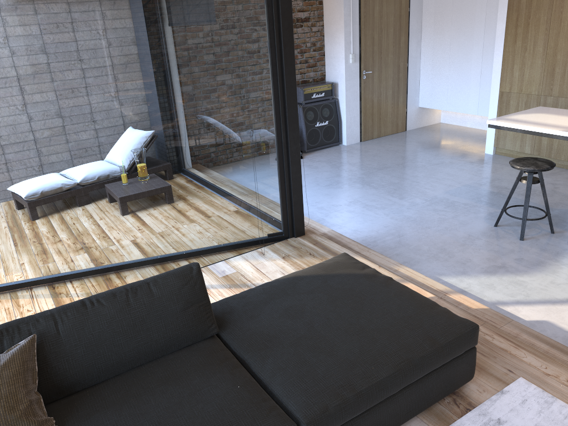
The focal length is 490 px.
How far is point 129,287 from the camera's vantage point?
7.03ft

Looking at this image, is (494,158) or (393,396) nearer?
(393,396)

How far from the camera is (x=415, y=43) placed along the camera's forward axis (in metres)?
7.69

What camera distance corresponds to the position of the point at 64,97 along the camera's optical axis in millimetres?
3291

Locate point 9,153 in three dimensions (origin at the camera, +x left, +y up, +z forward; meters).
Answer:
(1.86, 0.45, 3.32)

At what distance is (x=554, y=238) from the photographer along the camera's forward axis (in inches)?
166

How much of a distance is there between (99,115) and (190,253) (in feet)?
4.08

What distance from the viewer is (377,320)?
90.5 inches

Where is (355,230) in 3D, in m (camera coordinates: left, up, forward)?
(-0.67, -0.09, 4.64)

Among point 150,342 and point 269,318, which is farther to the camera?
point 269,318

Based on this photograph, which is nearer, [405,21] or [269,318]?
[269,318]

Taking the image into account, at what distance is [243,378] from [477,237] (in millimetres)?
3000

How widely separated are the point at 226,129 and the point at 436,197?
8.73 feet

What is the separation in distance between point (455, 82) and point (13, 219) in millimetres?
6324

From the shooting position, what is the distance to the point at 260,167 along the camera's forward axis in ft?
12.6

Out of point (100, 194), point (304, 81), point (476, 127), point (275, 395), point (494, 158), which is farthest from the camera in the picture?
point (476, 127)

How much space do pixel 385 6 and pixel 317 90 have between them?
1576mm

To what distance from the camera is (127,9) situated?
321 centimetres

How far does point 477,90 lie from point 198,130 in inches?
199

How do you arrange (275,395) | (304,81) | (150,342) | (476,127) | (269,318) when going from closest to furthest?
1. (275,395)
2. (150,342)
3. (269,318)
4. (304,81)
5. (476,127)

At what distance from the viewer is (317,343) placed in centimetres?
219

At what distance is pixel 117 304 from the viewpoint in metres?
2.08

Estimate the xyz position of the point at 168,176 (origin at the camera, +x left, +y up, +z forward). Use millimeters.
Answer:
(860, 332, 3675)
